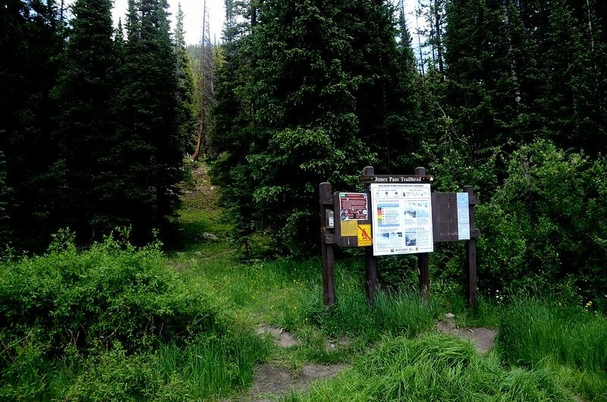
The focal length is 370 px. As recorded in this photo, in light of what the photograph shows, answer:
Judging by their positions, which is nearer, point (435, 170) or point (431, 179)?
point (431, 179)

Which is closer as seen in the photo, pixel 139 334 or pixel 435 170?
pixel 139 334

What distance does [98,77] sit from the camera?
15.3 meters

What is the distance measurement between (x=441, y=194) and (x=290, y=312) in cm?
325

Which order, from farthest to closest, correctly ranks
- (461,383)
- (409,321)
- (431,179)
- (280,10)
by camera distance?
(280,10) > (431,179) > (409,321) > (461,383)

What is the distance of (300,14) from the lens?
9797 mm

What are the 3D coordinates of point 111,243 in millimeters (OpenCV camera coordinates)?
(-2624, 575, 5027)

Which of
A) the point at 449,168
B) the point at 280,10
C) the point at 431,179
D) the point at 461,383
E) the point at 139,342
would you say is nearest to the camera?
the point at 461,383

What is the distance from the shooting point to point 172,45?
31250 mm

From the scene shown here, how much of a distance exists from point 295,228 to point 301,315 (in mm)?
3697

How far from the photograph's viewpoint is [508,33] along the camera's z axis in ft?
61.3

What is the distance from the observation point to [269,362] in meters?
4.42

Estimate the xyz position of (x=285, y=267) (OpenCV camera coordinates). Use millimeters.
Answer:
(-463, 1723, 9562)

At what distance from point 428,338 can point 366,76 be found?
1048 centimetres

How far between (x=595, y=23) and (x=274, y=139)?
57.2ft

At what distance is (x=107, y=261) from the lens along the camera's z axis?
4457mm

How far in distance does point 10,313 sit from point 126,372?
4.58 ft

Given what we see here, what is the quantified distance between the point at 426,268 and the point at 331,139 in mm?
4647

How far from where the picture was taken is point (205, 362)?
3.88m

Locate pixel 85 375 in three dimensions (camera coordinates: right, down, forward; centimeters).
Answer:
(-203, 163, 343)

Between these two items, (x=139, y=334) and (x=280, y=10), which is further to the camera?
(x=280, y=10)

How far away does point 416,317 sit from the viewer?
5.16 metres

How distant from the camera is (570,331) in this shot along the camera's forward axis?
4.56 metres
